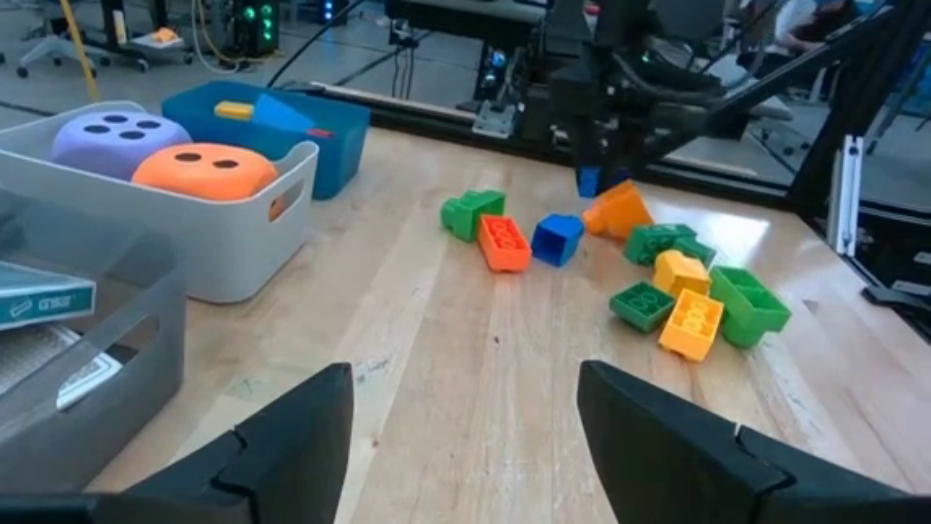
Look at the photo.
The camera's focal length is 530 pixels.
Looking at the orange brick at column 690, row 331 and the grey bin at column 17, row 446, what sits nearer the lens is the grey bin.
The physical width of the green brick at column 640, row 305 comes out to 3.7 cm.
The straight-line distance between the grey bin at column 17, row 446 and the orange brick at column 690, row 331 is 40.0 cm.
